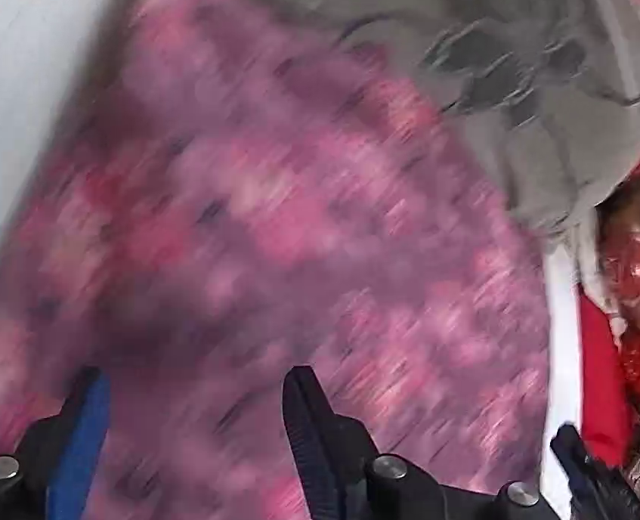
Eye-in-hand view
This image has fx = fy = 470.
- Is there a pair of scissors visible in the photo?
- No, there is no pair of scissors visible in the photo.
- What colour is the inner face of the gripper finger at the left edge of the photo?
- The inner face of that gripper finger is blue.
- Tell me the distance from the camera to pixel (309, 13). No need to be exact.
- I'd estimate 30 centimetres.
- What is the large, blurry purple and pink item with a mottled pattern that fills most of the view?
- It is a piece of patterned fabric, possibly a garment.
- In this picture, how far from the camera is the pink floral garment @ (258, 247)? No need to be exact.
- 19 centimetres, roughly.
